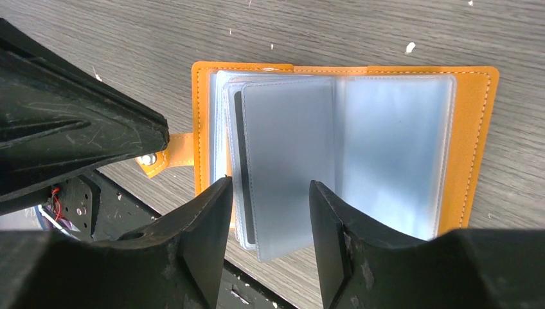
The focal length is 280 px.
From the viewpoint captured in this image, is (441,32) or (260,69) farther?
(260,69)

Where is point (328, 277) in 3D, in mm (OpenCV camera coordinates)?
(19, 43, 98)

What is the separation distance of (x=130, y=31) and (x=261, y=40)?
13.2cm

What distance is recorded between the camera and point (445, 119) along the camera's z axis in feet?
0.41

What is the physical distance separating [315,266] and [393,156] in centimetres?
9.9

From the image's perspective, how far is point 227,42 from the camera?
7.56 inches

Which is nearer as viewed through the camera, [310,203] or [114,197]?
[310,203]

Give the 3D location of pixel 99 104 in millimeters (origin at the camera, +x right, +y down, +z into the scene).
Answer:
(-75, -22, 118)

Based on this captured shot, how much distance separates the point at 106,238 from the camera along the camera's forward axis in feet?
1.03

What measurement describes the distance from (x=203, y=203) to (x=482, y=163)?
0.437 feet

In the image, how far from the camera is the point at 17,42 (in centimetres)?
10.9

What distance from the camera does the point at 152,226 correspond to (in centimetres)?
8.6

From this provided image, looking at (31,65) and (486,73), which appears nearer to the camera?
(31,65)

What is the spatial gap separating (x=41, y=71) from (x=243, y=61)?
112 mm

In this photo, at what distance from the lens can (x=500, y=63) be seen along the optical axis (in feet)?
0.41

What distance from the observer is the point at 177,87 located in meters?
0.22

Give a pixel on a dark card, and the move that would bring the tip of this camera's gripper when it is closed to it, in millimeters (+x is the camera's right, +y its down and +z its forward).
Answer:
(241, 148), offset (-13, -20, -9)

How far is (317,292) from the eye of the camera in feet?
0.64
